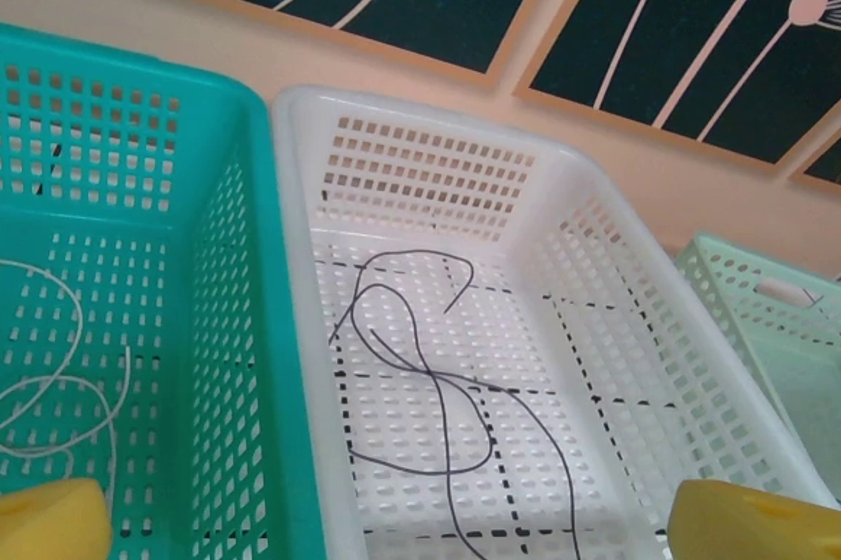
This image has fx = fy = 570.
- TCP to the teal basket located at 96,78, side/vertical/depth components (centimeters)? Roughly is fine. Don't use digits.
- left by seventeen centimetres, then up by four centimetres, then forward by twenty-eight centimetres
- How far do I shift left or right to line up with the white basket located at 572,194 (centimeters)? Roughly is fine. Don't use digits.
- right by fifteen centimetres
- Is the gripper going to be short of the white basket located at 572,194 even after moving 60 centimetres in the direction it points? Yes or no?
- no
